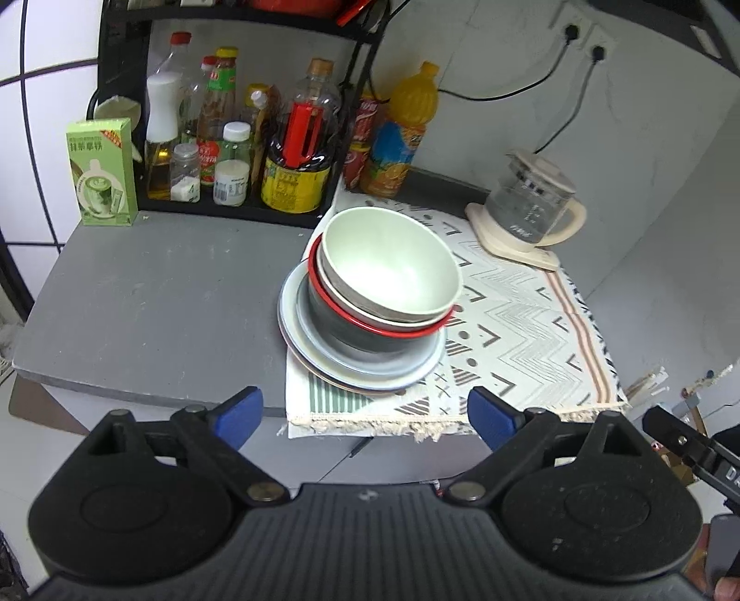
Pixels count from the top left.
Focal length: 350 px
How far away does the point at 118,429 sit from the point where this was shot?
about 0.075m
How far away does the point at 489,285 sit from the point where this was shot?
about 0.571m
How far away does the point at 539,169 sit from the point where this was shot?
about 0.537m
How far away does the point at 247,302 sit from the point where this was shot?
about 0.401m
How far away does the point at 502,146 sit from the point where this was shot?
about 0.649m
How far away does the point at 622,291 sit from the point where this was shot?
about 1.015m
